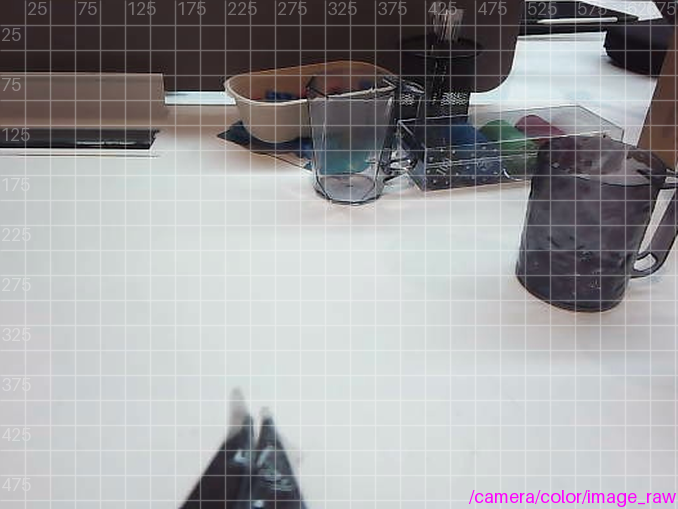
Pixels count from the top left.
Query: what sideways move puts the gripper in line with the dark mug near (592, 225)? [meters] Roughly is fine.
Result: Right 0.18 metres.
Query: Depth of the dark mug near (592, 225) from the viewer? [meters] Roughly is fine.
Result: ~0.37 metres.
